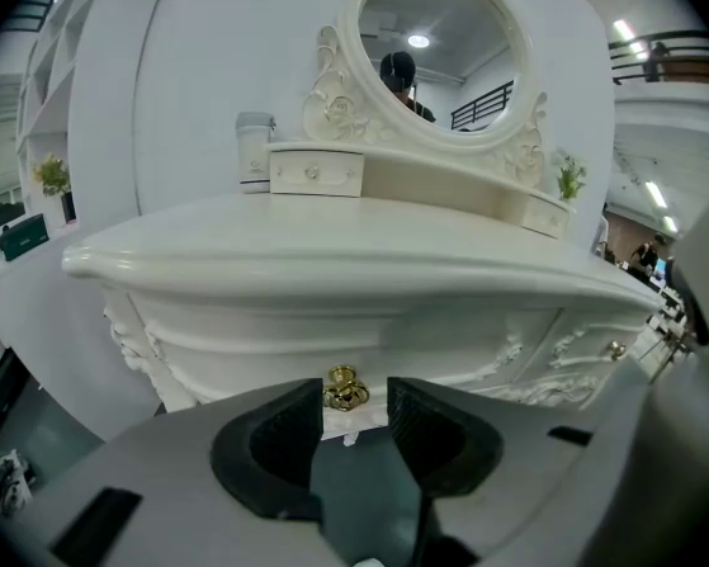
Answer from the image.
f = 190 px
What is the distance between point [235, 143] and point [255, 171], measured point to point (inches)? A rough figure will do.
6
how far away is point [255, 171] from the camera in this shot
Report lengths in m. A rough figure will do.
0.35
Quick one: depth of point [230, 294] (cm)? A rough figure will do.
7
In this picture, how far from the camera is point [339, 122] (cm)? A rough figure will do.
34
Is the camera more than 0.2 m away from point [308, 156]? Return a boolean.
True
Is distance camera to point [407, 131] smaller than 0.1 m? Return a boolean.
False
